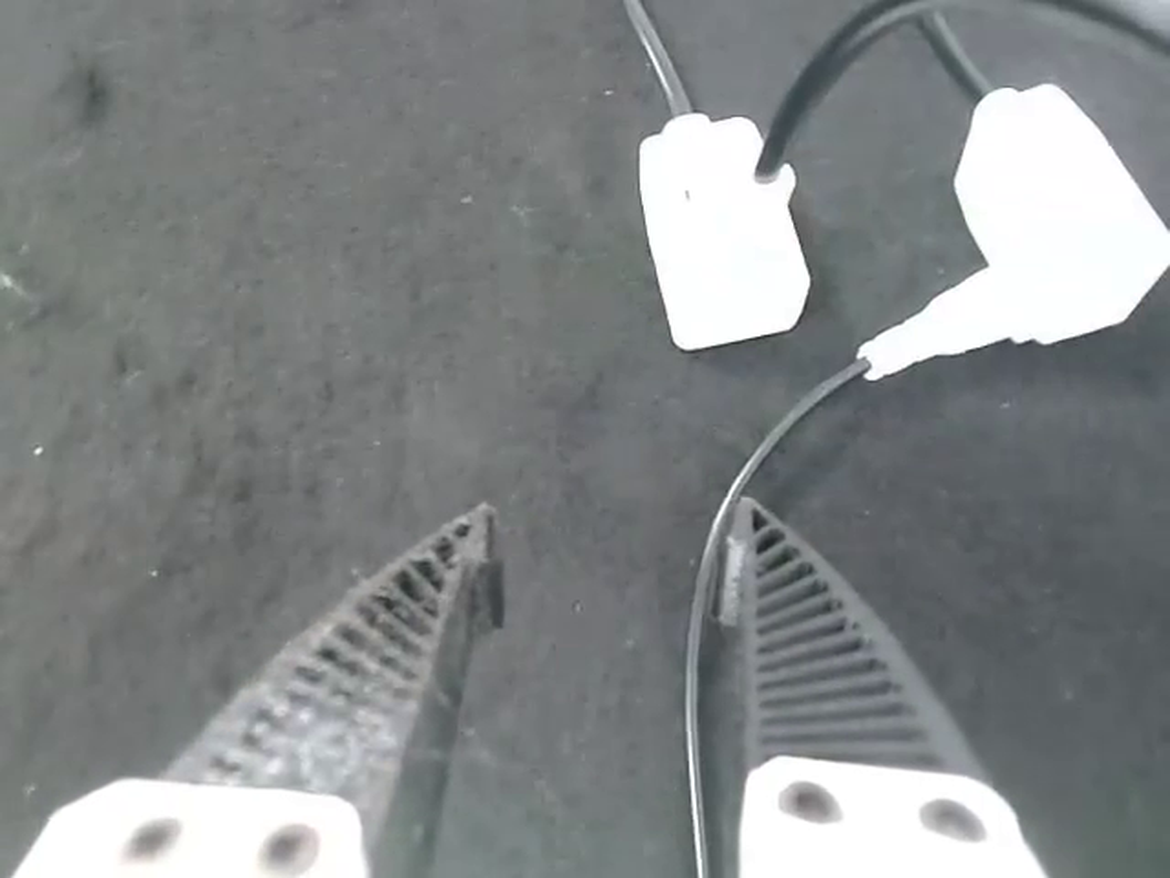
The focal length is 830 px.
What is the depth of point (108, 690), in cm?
18.4
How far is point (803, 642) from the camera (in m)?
0.099
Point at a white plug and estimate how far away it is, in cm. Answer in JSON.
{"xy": [724, 246], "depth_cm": 18.1}
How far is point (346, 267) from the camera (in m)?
0.210
